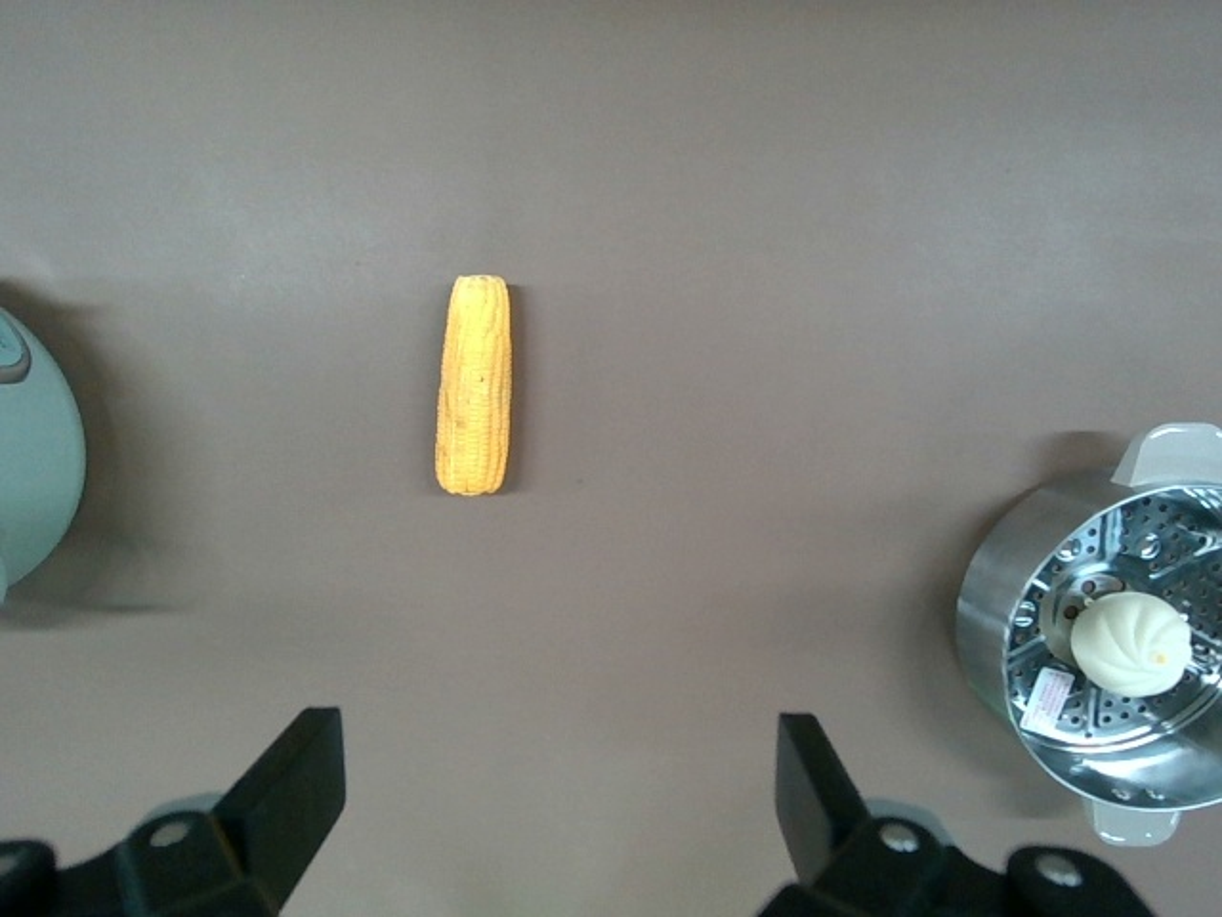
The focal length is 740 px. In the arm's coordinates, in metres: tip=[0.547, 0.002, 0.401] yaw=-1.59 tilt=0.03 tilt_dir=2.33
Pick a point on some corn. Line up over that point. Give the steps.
Corn: pixel (478, 358)
Spot straight below the gripper: (606, 468)
Offset right in the image ≈ -0.086 m
Offset up in the image ≈ 0.084 m
Image right, in the arm's axes = (cos(yaw), sin(yaw)) = (cos(-1.59), sin(-1.59)) = (-0.019, -1.000)
Image up, in the arm's axes = (-sin(yaw), cos(yaw)) = (1.000, -0.019)
Move = offset right × image right + offset up × image up = -0.086 × (-0.019, -1.000) + 0.084 × (1.000, -0.019) = (0.086, 0.084) m
New position = tip + move = (0.547, 0.002) + (0.086, 0.084) = (0.633, 0.086) m
Distance to move = √(0.086² + 0.084²) = 0.120 m
Lined up before moving (within 0.02 m)? 0.120 ≥ 0.02, so no
